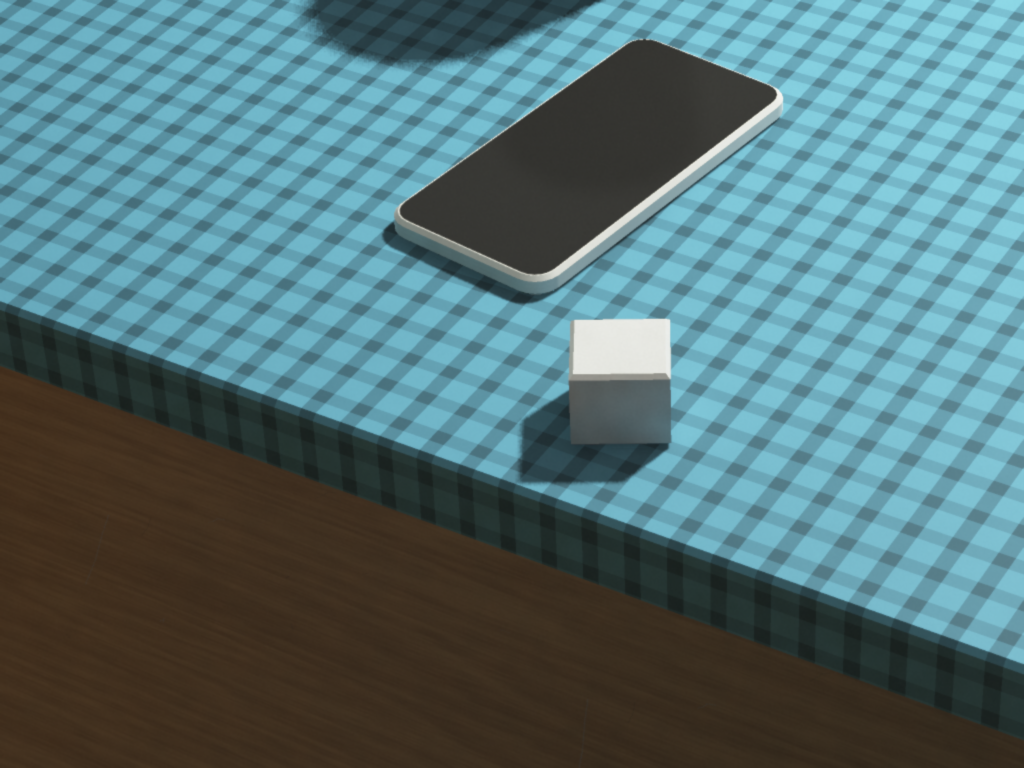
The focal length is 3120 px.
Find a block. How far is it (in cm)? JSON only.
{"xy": [620, 381], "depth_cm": 97.5}
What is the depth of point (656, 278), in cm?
106.2
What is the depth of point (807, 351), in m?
1.03
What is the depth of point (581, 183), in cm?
109.3
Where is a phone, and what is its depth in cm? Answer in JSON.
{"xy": [588, 165], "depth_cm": 110.2}
